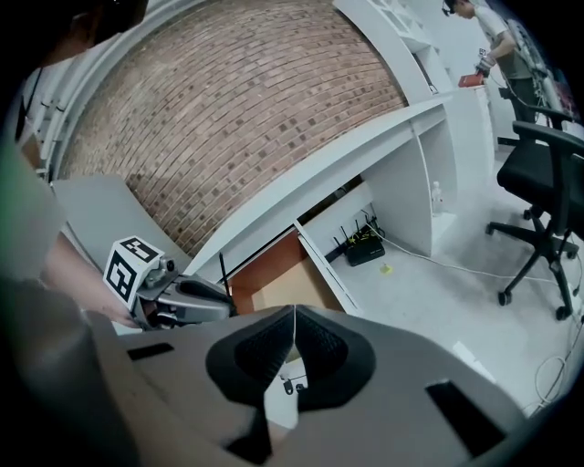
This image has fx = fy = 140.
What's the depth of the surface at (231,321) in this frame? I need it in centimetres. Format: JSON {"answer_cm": 7.3}
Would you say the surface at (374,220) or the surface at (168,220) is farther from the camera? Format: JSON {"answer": "surface at (374,220)"}
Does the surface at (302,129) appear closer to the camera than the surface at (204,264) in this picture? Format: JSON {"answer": false}
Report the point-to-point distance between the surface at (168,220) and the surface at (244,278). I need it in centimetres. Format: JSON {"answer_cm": 78.0}
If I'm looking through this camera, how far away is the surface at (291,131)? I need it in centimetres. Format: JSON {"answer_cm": 71.9}
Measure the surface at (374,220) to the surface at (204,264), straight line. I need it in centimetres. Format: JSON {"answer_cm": 106.1}
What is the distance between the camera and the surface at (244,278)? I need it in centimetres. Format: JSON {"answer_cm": 41.8}
